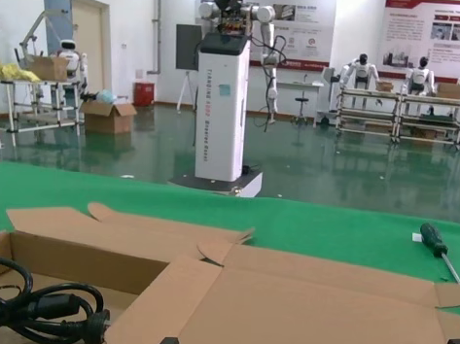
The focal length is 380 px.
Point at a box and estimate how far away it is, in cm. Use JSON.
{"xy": [105, 119], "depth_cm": 507.1}
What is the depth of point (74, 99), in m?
4.984
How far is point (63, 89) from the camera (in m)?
4.908
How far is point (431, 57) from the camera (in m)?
6.116
